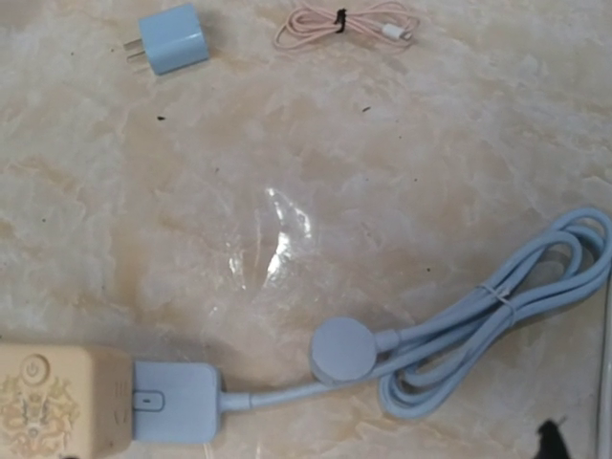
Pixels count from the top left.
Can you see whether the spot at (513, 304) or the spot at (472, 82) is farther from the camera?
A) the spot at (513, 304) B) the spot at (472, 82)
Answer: B) the spot at (472, 82)
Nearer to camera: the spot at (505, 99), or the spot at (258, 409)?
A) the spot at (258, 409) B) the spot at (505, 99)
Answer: A) the spot at (258, 409)
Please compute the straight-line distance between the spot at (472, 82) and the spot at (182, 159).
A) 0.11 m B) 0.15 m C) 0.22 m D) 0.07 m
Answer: C) 0.22 m
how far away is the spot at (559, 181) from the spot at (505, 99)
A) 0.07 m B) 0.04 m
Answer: A) 0.07 m
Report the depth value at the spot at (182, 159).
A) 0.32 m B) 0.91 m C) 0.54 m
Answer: A) 0.32 m
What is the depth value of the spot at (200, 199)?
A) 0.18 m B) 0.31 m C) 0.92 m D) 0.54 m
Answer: B) 0.31 m
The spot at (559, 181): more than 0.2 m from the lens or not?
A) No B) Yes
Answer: B) Yes
